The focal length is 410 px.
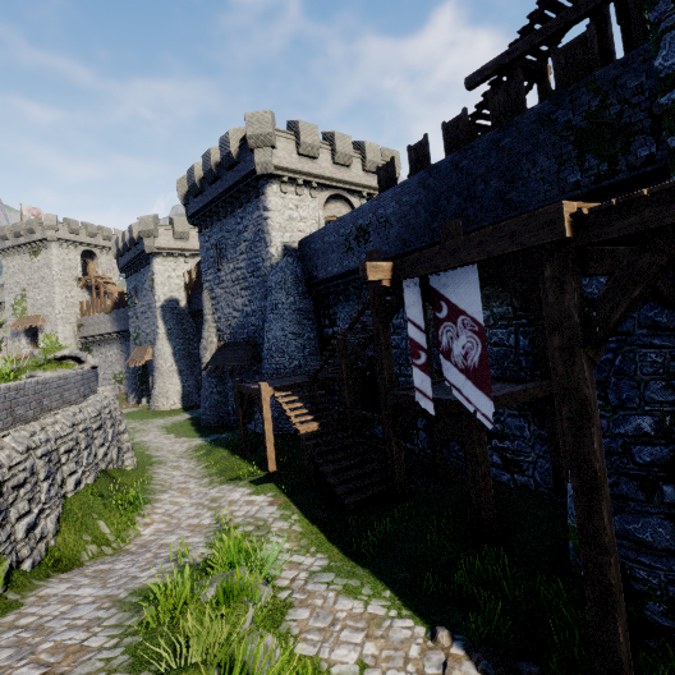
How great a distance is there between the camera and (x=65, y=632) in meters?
5.80

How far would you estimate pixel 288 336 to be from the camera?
69.1 feet

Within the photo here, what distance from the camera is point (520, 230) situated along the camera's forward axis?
5.18 m

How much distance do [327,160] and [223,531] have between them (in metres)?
20.1

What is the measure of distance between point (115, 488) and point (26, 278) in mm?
54494

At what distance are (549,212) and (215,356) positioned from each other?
2433 centimetres

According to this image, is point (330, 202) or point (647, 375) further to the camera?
point (330, 202)

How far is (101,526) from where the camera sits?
11175 millimetres

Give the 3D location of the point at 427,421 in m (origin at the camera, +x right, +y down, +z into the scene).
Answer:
(2.84, 2.55, 12.95)

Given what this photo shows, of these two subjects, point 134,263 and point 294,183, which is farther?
point 134,263

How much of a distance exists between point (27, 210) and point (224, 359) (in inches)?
2073

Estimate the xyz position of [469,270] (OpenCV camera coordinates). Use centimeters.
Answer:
(222, -115, 673)

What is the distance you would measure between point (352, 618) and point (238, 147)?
2234cm

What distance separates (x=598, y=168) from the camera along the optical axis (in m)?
8.85

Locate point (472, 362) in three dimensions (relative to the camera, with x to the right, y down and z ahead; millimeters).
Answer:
(2292, 387, 6908)

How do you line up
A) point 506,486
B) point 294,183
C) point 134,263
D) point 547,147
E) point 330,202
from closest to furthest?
point 547,147
point 506,486
point 294,183
point 330,202
point 134,263

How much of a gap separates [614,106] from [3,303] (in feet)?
245

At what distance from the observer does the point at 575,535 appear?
22.9 feet

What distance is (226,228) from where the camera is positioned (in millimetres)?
25373

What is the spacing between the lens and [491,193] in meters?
11.4

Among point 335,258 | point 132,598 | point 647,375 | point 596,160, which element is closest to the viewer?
point 647,375

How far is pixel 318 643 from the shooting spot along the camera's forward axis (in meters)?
6.55

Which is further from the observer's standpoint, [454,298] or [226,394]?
[226,394]
